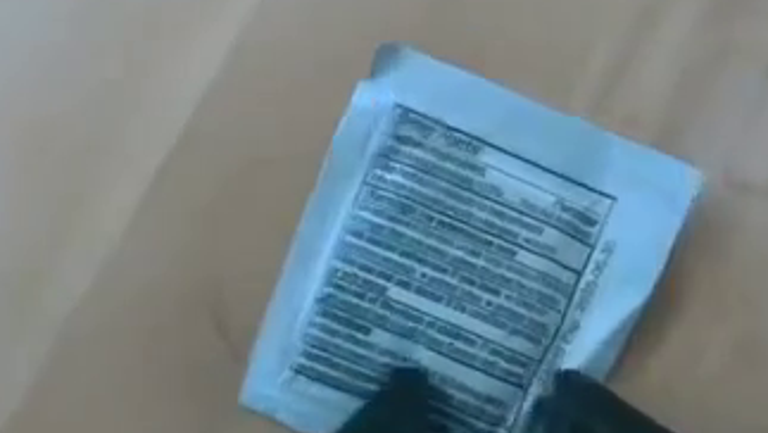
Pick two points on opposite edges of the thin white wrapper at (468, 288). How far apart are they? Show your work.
Physical size ≈ 3.8 cm
Edges: (304, 214), (616, 354)
Size in pixels = sqrt((616 - 304)^2 + (354 - 214)^2) = 342 px
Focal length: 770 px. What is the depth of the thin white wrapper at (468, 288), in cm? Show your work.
Depth = focal length * physical size / size in pixels = 770 * 3.8 / 342 = 8.6 cm
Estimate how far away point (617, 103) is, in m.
0.084
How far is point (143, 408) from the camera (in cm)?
8.9
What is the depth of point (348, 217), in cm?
8.8
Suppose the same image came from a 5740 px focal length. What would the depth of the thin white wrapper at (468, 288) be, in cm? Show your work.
Depth = focal length * physical size / size in pixels = 5740 * 3.8 / 342 = 63.8 cm
